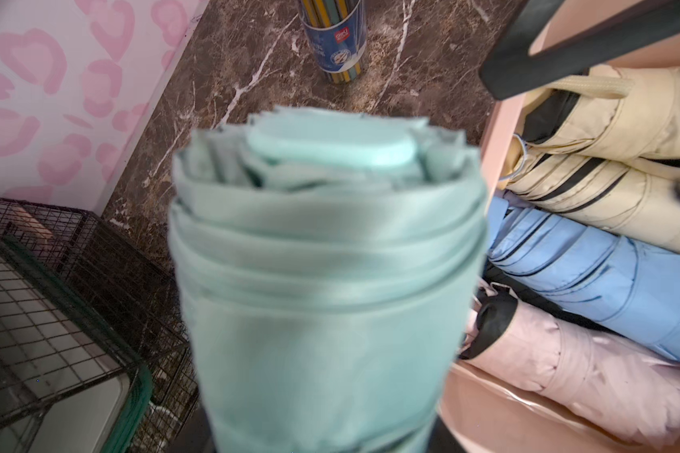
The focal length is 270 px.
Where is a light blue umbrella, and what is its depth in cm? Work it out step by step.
Position in the image: (638, 288)
Edge pixels: (587, 317), (625, 237)
Apparent span = sqrt((625 - 587)^2 + (317 - 237)^2) = 89 px
Actual span: about 6.3 cm
Depth = focal length * actual span / apparent span = 270 * 6.3 / 89 = 19.1 cm
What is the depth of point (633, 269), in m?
0.191
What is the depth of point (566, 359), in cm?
20.4
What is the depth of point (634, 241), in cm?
20.3
